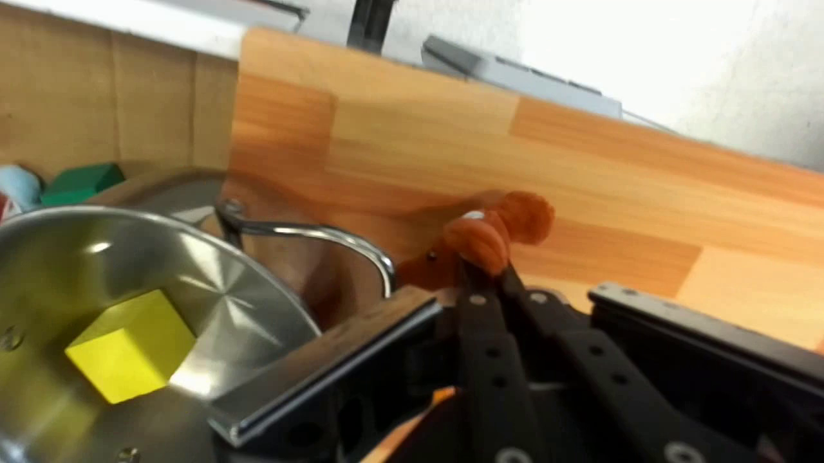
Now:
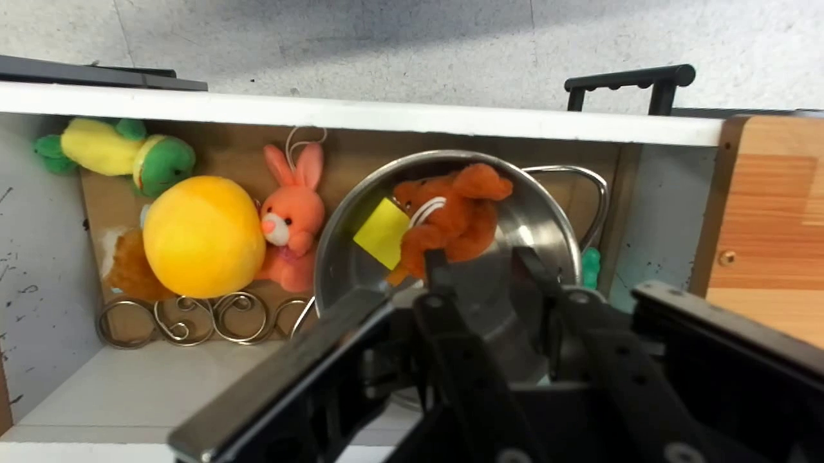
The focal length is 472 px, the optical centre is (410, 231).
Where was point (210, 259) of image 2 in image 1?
out of view
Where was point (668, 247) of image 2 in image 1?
hidden
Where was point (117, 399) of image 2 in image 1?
out of view
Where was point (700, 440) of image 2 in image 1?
on the gripper
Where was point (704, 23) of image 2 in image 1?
out of view
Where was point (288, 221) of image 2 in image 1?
out of view
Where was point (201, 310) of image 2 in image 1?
out of view
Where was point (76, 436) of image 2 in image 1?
out of view
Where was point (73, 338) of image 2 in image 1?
out of view
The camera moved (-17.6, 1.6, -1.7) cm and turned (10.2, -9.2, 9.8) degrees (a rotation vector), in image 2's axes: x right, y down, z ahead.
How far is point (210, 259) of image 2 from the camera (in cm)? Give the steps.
In image 1: out of view, so can't triangulate
Estimated depth: about 23.3 cm
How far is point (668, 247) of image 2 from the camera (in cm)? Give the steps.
In image 1: hidden, so can't triangulate
Estimated depth: about 24.4 cm
